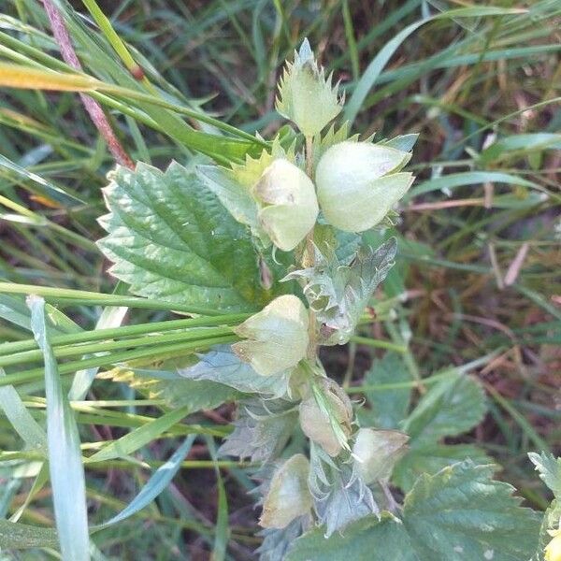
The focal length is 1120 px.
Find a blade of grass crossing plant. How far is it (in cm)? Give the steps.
Pixel: (63, 451)
Edges: (38, 297), (79, 559)
Apparent size = √((79 − 38)² + (559 − 297)²) = 265 px
Actual size ≈ 4.7 cm
Depth = focal length × actual size / apparent size = 1120 × 4.7 / 265 = 19.9 cm
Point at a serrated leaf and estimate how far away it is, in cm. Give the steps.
Pixel: (179, 240)
Edges: (107, 186), (261, 306)
Apparent size = √((261 − 107)² + (306 − 186)²) = 195 px
Actual size ≈ 4.1 cm
Depth = focal length × actual size / apparent size = 1120 × 4.1 / 195 = 23.5 cm
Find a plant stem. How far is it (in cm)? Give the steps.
Pixel: (310, 258)
Edges: (309, 136), (314, 361)
Apparent size = √((314 − 309)² + (361 − 136)²) = 225 px
Actual size ≈ 4.2 cm
Depth = focal length × actual size / apparent size = 1120 × 4.2 / 225 = 20.9 cm
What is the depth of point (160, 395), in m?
0.247
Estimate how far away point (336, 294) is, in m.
0.204
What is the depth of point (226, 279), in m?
0.239
